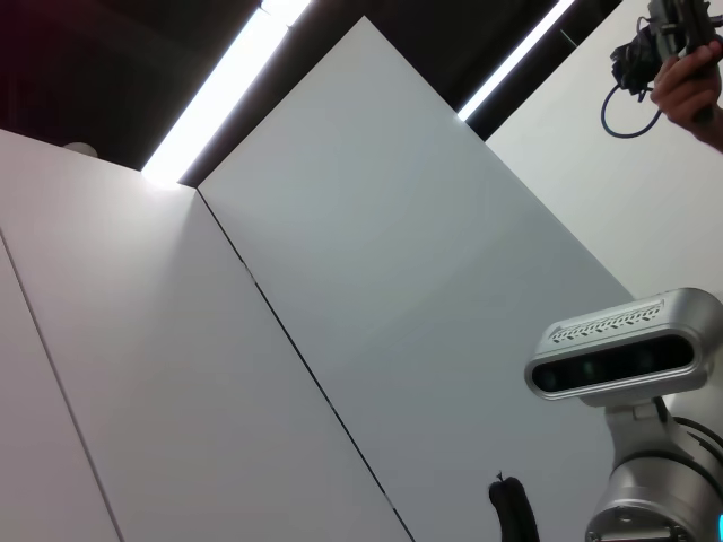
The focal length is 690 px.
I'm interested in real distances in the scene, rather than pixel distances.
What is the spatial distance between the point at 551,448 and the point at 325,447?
0.285m

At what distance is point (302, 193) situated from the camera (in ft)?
3.578

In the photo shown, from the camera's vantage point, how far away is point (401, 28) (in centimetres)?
307.7

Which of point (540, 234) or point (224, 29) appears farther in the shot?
point (224, 29)

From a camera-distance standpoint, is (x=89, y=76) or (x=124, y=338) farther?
(x=89, y=76)

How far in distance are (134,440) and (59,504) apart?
0.112 m

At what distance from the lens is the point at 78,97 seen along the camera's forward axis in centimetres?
251.7

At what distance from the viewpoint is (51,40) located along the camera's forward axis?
2294 mm

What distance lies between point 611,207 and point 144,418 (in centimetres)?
130.6

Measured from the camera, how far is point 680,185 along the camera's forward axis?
159.2 centimetres

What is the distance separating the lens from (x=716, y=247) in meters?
1.529

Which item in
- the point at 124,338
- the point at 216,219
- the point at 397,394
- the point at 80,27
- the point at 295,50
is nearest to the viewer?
the point at 124,338

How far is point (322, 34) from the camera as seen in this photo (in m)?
2.885

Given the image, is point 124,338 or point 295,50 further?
point 295,50

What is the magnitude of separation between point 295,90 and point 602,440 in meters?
0.710

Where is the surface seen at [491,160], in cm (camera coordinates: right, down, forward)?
(19.0, -15.6, 94.8)

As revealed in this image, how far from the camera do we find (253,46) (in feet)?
6.677

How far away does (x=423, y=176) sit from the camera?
992 mm

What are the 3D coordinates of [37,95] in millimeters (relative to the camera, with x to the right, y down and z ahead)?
(-1106, -627, 2433)

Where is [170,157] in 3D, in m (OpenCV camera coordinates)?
(-0.582, -0.370, 2.189)

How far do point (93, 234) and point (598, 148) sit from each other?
1.286m

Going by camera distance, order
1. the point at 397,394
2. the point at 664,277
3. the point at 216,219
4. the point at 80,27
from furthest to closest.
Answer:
1. the point at 80,27
2. the point at 664,277
3. the point at 216,219
4. the point at 397,394

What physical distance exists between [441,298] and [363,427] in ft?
0.685
